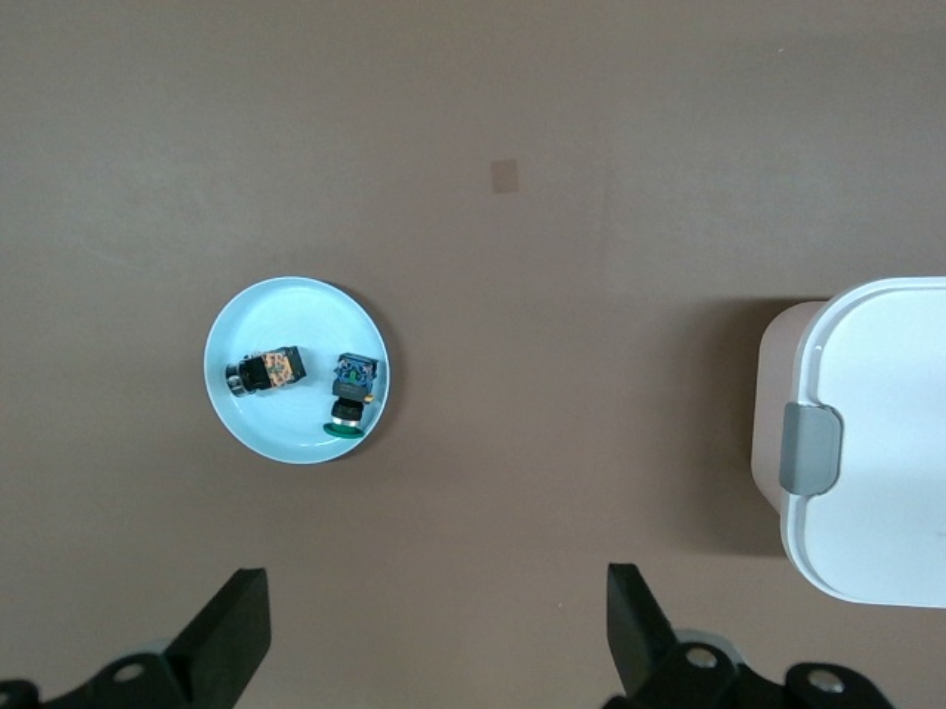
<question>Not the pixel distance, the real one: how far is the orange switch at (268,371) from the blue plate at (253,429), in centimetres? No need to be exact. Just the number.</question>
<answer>7</answer>
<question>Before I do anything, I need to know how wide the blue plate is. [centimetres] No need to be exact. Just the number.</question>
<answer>19</answer>
